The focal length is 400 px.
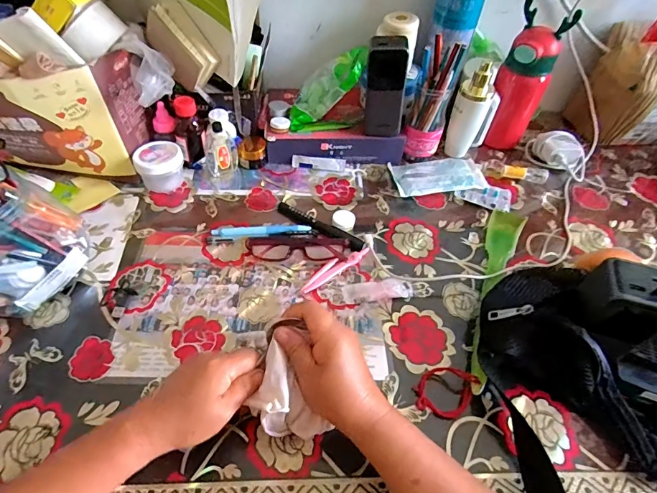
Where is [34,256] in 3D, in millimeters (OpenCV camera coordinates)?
(-319, 10, 414)

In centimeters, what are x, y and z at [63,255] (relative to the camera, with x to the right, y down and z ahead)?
(-30.1, 1.0, 43.6)

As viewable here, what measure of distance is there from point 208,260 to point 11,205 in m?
0.21

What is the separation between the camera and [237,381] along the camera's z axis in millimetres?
345

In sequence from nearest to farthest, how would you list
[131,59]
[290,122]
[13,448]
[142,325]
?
[13,448]
[142,325]
[131,59]
[290,122]

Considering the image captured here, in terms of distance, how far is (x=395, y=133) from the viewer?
614 millimetres

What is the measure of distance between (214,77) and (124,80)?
0.12 metres

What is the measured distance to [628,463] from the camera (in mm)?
396

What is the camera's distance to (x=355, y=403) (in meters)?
0.33

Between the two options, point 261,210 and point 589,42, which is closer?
point 261,210

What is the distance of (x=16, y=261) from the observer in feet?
1.33

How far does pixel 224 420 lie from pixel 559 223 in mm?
520

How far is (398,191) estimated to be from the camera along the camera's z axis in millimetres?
606

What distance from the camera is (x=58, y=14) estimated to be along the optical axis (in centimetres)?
42.8

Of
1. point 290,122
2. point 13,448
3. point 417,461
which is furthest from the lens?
point 290,122

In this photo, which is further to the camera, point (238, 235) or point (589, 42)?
point (589, 42)

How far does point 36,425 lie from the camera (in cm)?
36.8

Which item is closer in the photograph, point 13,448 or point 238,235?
point 13,448

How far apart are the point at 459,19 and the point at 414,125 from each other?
0.15 metres

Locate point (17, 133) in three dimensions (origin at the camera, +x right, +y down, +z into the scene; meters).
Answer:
(-0.406, -0.148, 0.498)

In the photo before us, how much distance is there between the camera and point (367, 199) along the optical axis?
0.60 m

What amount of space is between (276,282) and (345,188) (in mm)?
197

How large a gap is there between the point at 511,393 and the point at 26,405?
1.599 feet
